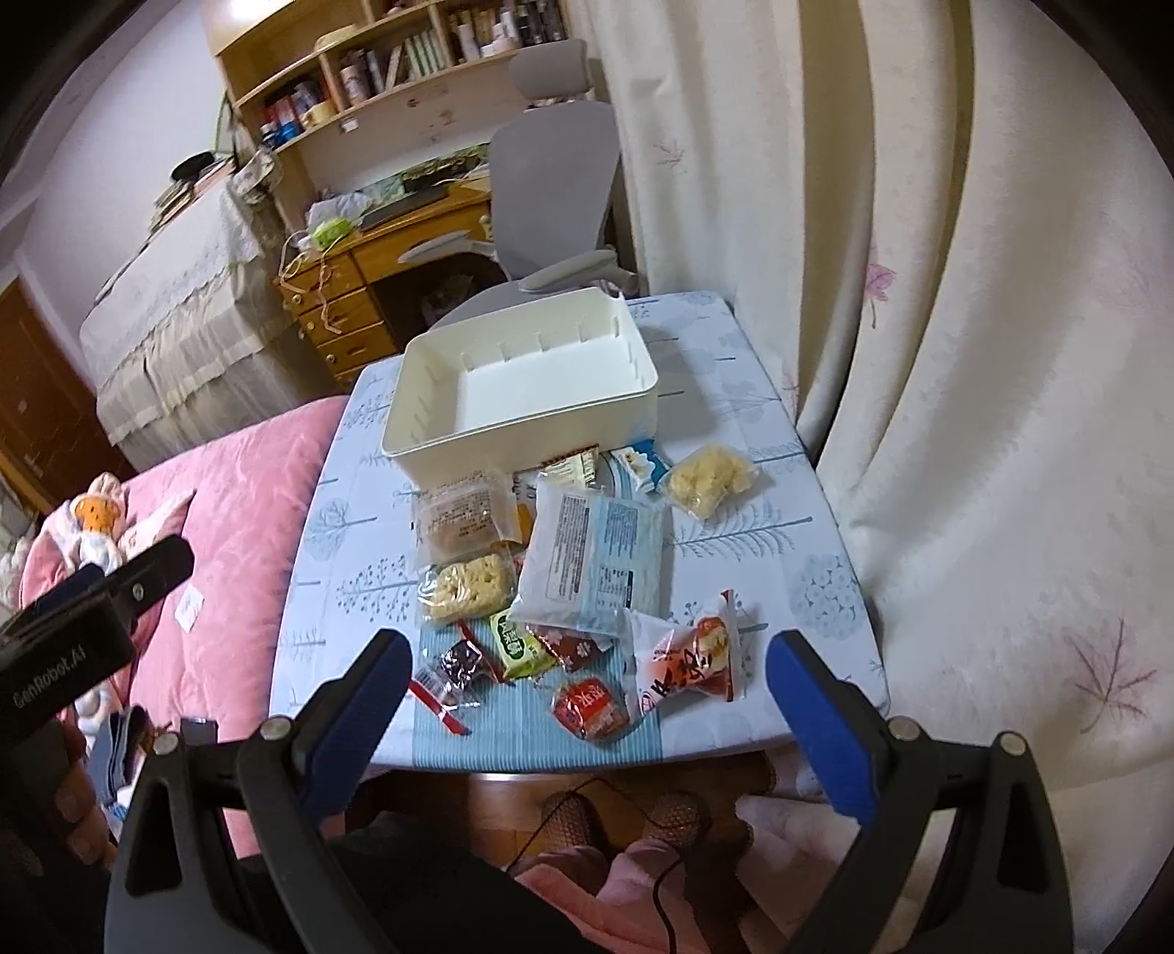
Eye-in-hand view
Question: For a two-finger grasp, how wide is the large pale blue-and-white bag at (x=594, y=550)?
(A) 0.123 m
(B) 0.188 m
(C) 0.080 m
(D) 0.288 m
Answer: (A) 0.123 m

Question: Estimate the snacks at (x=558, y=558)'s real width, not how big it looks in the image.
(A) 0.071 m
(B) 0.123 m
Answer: (B) 0.123 m

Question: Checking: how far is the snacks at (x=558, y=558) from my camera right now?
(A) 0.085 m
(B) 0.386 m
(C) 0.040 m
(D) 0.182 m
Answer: (B) 0.386 m

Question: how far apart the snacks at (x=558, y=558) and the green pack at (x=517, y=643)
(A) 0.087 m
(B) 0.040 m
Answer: (A) 0.087 m

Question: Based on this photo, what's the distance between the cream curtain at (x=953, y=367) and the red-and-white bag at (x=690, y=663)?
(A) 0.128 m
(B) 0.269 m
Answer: (B) 0.269 m

